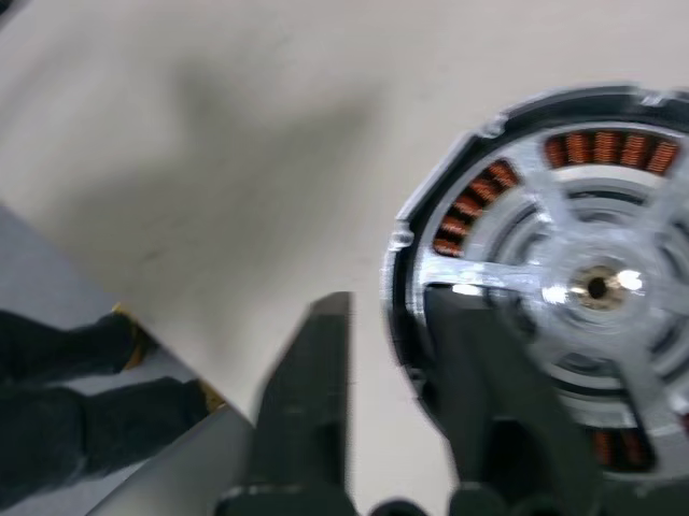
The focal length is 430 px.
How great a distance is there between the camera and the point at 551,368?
86 millimetres

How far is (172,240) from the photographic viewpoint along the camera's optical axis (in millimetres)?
164

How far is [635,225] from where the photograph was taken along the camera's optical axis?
8.6cm

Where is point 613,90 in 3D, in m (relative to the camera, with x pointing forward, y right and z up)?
(0.086, 0.056, 0.035)

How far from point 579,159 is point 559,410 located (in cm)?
5.4

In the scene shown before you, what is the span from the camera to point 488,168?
3.67 inches

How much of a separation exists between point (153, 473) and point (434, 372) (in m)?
0.23

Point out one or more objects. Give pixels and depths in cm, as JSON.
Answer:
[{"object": "housing", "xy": [516, 215], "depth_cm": 9.2}, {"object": "rotor", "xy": [586, 285], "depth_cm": 8.6}]

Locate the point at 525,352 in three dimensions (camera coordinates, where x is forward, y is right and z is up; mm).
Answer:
(72, 32, -16)

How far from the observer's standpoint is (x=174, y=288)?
0.16m

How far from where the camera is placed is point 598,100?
8.7cm

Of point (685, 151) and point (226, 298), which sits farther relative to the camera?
point (226, 298)

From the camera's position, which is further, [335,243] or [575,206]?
[335,243]

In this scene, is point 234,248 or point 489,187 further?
point 234,248

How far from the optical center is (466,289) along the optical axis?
9.3 cm

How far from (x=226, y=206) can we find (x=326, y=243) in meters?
0.04

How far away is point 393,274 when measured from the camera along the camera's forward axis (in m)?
0.10
